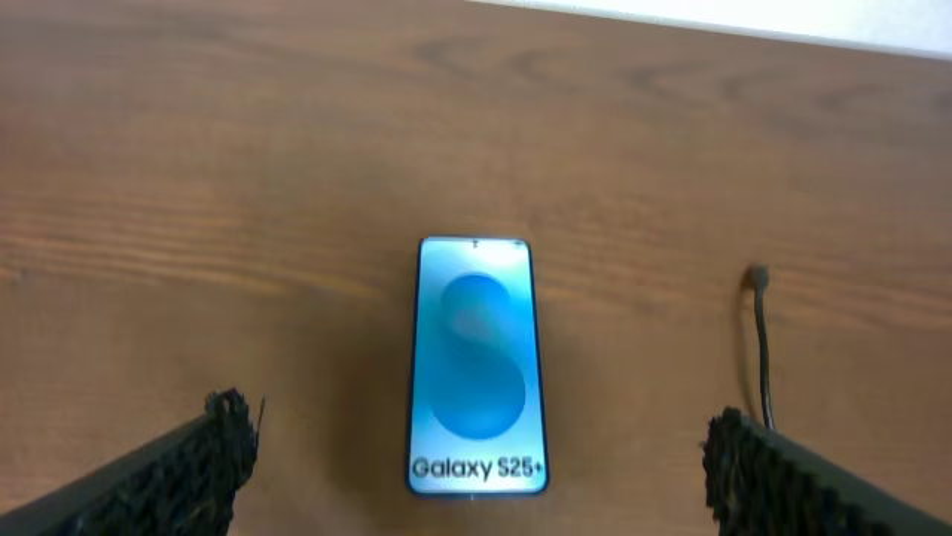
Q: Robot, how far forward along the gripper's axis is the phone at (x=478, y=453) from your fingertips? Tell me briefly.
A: About 11.4 centimeters.
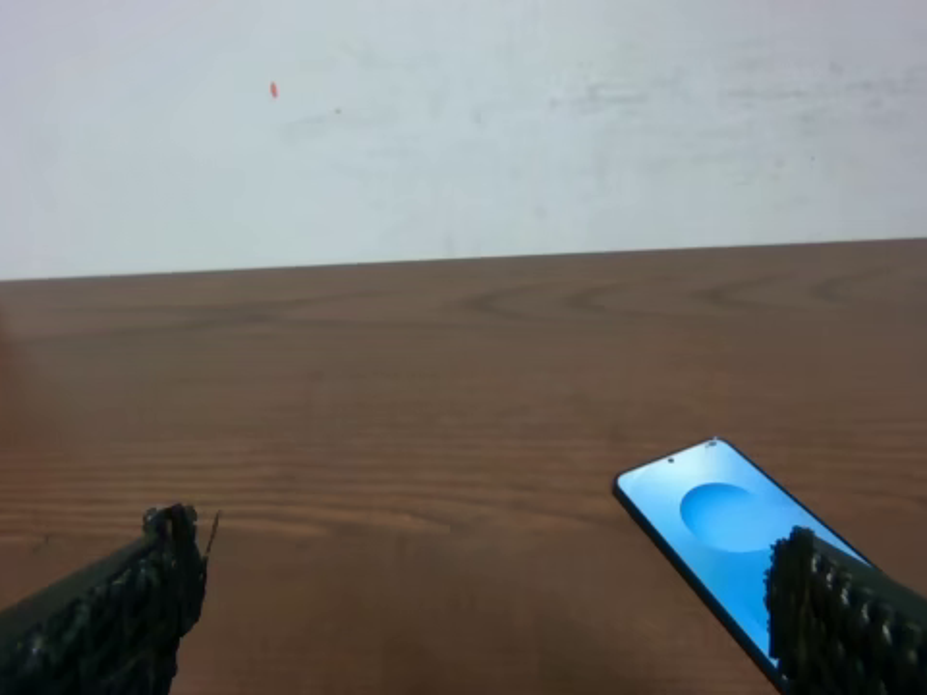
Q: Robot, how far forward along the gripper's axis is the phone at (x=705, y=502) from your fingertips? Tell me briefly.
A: About 17.7 centimeters.
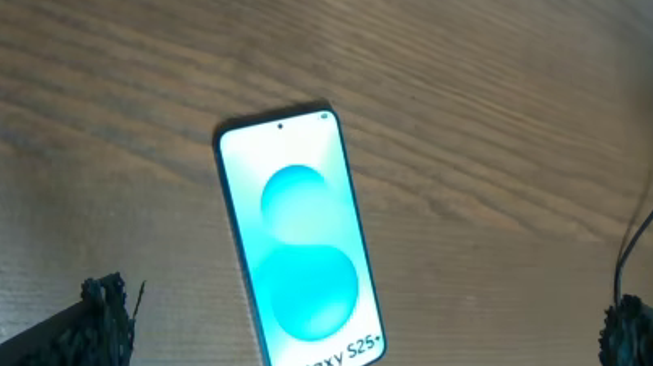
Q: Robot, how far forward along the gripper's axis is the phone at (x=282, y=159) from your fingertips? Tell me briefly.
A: About 18.9 centimeters.
